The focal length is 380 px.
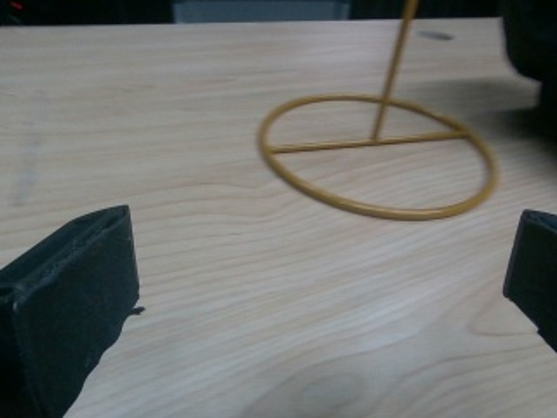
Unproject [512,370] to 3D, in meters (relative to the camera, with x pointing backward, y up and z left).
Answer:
(-0.134, -0.058, -0.085)

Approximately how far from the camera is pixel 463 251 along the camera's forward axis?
7.15 inches

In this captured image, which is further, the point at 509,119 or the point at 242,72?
the point at 242,72

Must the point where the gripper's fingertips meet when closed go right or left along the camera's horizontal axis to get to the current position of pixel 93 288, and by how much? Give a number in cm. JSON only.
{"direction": "left", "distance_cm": 4.7}

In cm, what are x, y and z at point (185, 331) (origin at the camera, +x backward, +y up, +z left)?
(-13.9, -4.5, 3.4)

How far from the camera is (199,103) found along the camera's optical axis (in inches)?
11.53

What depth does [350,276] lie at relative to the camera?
165mm

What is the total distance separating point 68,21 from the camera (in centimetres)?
162.9

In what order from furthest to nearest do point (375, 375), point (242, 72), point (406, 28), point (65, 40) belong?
1. point (65, 40)
2. point (242, 72)
3. point (406, 28)
4. point (375, 375)

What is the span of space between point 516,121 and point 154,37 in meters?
0.38

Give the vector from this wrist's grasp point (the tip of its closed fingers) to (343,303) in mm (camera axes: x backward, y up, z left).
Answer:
(-41, -32, -14)

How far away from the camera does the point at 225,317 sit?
14.5 cm

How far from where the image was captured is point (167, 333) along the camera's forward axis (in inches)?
5.43

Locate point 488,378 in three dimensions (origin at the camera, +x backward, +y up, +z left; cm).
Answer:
(-13.1, -6.0, -7.4)

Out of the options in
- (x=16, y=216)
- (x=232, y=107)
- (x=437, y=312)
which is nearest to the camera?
(x=437, y=312)

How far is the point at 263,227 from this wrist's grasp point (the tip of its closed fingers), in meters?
0.08

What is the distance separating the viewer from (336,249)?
17.7cm

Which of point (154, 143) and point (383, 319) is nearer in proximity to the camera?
point (383, 319)

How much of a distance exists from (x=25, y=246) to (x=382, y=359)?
0.16 m

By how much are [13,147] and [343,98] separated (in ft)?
0.79

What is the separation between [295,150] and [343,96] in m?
0.10

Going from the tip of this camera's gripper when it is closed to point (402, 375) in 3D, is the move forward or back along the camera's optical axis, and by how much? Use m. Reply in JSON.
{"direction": "forward", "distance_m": 0.018}

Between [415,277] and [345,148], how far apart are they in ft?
0.37

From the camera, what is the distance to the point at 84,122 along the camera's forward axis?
10.16 inches

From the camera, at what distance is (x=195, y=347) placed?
0.441ft

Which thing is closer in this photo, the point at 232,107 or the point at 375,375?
the point at 375,375

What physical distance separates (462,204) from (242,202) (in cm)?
12.0
